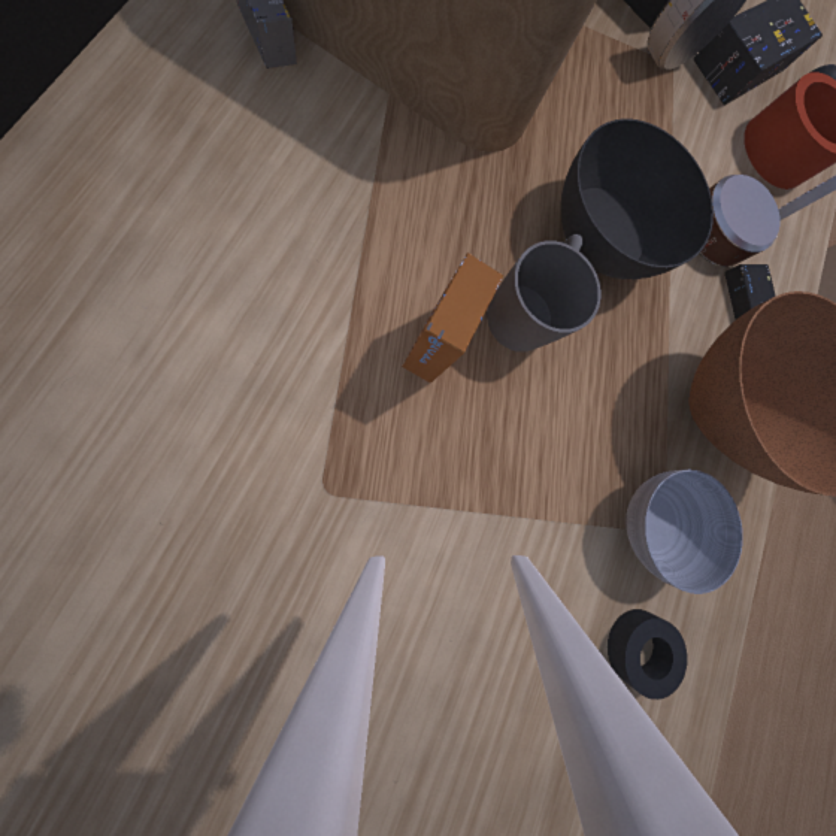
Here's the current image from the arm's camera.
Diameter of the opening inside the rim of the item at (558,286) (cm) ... 6.7
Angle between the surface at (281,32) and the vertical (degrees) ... 0
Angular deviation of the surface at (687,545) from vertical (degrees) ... 47
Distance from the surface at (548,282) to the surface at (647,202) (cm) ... 16.0
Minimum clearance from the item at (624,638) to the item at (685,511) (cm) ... 3.1
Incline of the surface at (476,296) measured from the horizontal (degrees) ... 0
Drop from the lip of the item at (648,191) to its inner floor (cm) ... 5.0
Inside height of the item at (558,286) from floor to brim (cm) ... 5.5
